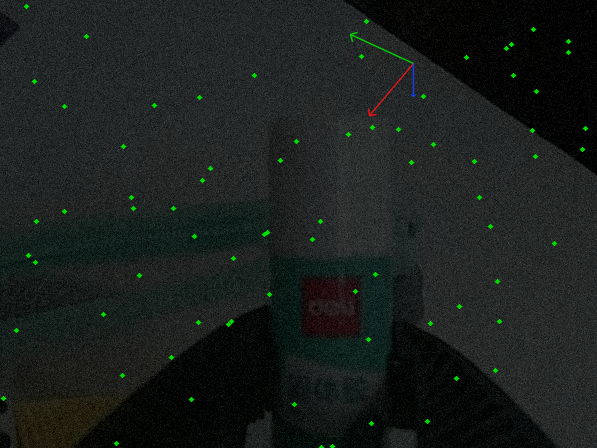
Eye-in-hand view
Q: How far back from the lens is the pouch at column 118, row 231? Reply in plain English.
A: It's roughly 0.204 m from the lens.
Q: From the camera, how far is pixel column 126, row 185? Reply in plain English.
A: Depth: 0.469 m.
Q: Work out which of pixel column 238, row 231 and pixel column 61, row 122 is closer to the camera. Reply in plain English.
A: Closer: pixel column 238, row 231
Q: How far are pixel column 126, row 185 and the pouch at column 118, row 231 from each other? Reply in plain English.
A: I'd say 0.273 m.
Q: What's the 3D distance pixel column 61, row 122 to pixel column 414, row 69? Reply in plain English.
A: I get 0.276 m.
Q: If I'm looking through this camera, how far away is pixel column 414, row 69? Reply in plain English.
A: Somewhere near 0.579 m.
